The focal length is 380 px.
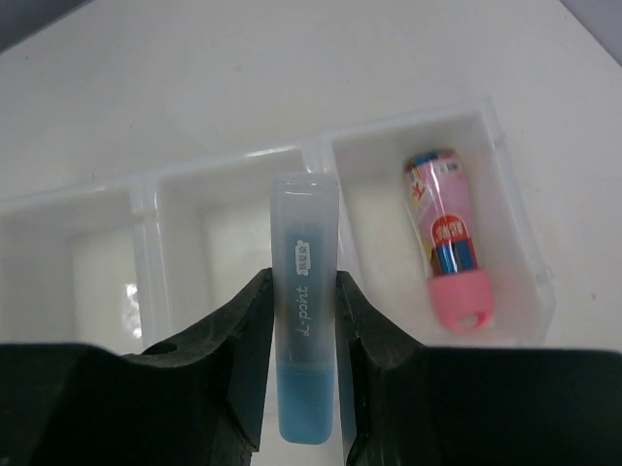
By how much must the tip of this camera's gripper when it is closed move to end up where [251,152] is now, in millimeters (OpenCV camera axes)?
(-40, -71, 105)

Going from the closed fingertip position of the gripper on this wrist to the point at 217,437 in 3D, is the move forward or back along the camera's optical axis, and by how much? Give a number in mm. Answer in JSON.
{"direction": "back", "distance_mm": 80}

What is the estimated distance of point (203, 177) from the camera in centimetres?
26.1

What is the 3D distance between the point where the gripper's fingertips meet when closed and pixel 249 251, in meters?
0.17

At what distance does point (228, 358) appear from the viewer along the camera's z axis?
0.235 ft

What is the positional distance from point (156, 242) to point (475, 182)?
0.22 metres

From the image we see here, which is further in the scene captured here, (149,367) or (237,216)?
(237,216)

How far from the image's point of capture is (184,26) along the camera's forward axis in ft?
1.21

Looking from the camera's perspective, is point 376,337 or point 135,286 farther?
point 135,286

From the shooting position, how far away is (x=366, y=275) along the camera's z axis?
0.30m

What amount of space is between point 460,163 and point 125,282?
0.938 feet

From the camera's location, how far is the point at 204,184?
10.67 inches

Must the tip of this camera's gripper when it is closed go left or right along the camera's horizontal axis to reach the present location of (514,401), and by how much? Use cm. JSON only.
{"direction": "right", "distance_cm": 2.2}

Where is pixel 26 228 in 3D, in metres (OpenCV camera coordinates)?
(-0.220, -0.001, 0.283)

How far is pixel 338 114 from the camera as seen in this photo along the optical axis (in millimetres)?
337

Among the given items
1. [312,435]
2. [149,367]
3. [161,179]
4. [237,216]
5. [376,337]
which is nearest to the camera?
[149,367]

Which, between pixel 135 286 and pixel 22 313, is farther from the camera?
pixel 135 286

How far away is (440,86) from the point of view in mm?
335

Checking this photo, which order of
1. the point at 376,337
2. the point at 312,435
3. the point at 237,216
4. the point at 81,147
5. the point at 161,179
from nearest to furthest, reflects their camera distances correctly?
the point at 376,337 → the point at 312,435 → the point at 161,179 → the point at 237,216 → the point at 81,147

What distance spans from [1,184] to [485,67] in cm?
45.5

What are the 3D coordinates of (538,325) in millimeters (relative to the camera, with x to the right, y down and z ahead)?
(135, 59, 232)

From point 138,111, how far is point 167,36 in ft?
0.27

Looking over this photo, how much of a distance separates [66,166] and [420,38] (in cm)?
34.6

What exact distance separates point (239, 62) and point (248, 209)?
0.480ft

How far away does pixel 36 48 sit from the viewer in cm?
37.7

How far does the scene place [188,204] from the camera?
28.8cm

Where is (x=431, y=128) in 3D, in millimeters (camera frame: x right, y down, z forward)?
(76, -69, 258)
